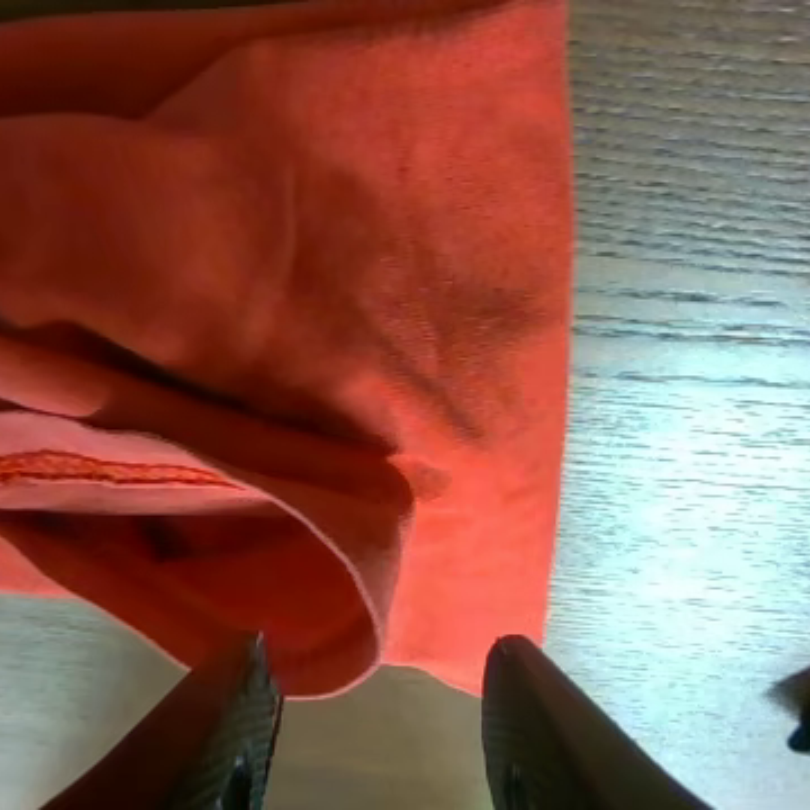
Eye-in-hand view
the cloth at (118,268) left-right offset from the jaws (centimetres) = 5.0 left
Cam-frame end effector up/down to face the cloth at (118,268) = up
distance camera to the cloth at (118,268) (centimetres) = 14.2
